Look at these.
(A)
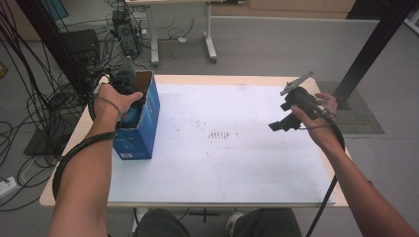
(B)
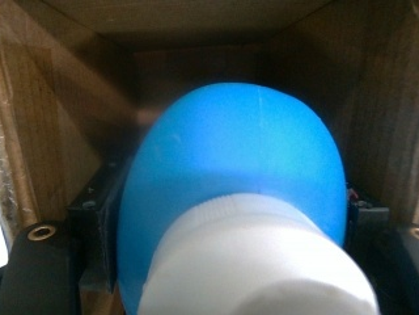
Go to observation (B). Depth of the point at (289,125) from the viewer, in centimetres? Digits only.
7.6

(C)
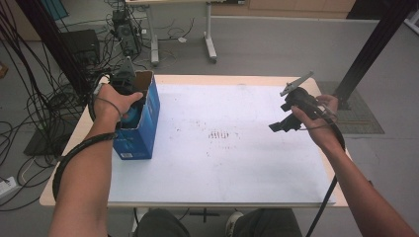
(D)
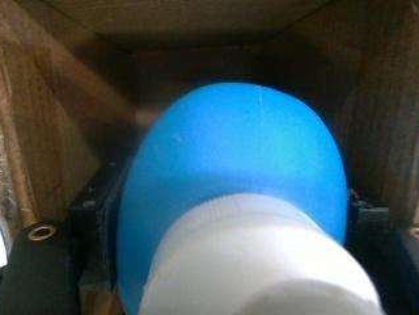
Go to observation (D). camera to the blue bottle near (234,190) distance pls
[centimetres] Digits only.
6.9

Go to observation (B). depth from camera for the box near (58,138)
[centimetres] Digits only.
6.9

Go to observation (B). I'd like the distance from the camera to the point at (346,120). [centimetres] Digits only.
8.5

